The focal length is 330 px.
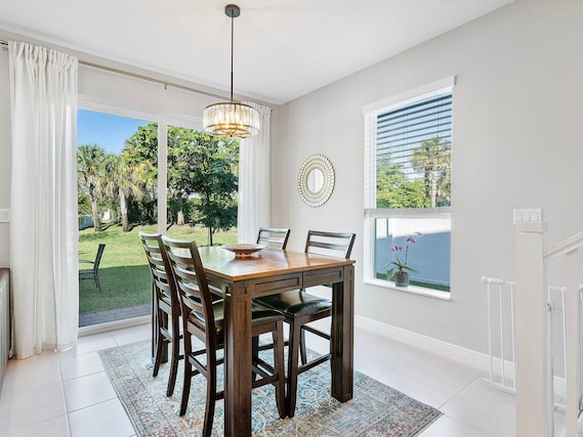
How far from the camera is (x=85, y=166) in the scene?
3.10 metres

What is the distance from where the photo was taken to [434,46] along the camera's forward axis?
2.85 metres

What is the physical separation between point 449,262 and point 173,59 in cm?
316

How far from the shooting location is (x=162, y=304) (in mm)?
2213

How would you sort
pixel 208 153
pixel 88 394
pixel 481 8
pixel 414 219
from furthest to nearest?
pixel 208 153, pixel 414 219, pixel 481 8, pixel 88 394

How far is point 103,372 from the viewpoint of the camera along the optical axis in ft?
7.74

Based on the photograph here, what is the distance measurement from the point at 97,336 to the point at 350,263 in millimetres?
2539

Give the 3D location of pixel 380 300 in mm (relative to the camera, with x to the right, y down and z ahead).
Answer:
(864, 798, 3262)

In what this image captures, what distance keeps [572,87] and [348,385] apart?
2316 mm

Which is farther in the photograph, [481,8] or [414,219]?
[414,219]

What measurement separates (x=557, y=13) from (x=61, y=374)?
4149mm

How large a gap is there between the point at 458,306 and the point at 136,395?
7.96 feet

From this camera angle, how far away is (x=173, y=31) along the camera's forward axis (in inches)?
106

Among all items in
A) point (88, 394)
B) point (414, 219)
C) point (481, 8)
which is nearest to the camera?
point (88, 394)

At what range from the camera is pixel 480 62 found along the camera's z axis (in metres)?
2.56

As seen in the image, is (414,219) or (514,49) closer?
(514,49)

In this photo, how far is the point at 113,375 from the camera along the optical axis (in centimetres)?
230

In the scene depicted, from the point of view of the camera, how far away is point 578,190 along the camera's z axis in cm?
211

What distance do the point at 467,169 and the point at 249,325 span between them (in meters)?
2.08

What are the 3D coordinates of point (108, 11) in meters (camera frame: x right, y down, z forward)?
(-1.38, -1.55, 2.43)

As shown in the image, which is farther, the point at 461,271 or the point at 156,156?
the point at 156,156

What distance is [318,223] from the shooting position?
13.0ft

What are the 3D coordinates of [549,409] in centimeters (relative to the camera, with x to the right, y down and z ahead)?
(102, 76, 135)
